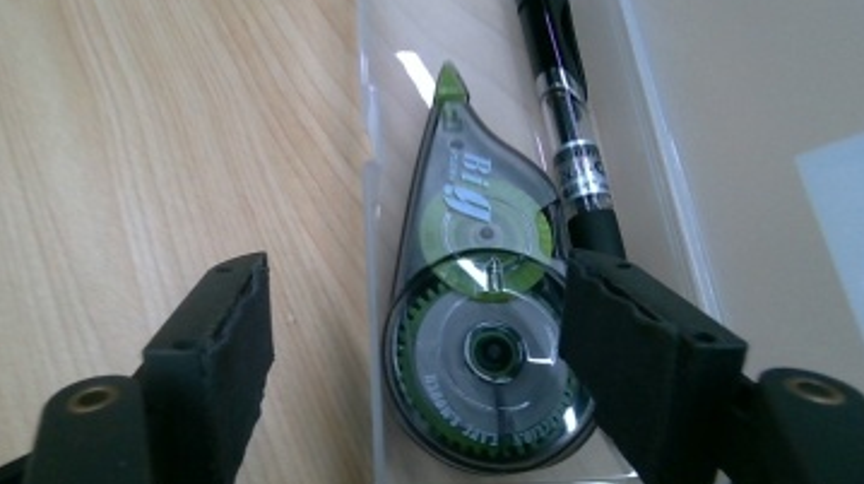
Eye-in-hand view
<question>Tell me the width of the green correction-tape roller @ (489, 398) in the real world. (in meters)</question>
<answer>0.040 meters</answer>
